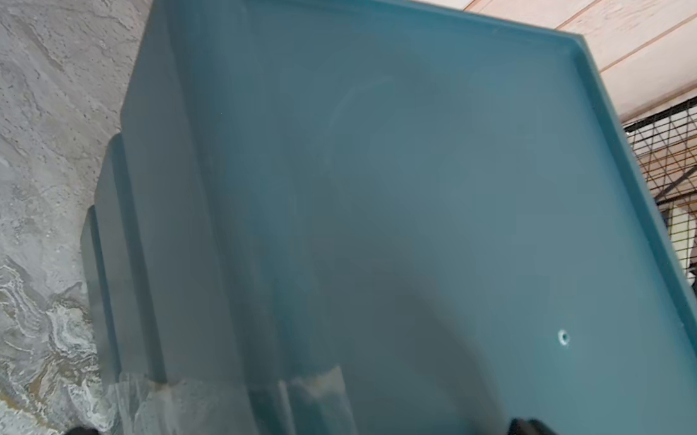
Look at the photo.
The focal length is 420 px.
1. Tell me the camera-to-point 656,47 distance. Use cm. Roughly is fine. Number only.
41
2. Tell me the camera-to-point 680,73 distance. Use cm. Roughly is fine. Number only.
43
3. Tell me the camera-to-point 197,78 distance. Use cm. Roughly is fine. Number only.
8
